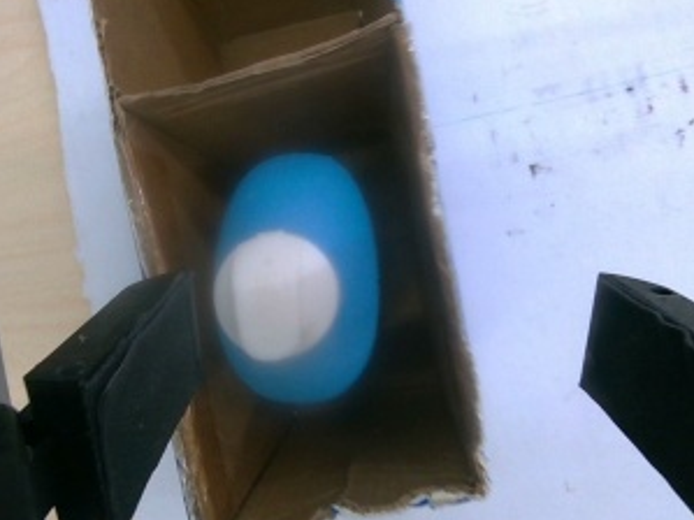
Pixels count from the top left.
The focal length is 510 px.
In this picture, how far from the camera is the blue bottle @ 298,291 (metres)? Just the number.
0.128
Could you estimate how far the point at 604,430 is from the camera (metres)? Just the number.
0.308
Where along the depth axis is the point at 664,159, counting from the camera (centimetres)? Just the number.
30.9
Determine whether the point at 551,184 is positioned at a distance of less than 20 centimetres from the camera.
Nope
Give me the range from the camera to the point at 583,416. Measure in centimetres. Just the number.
30.9
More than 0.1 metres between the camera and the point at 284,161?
Yep
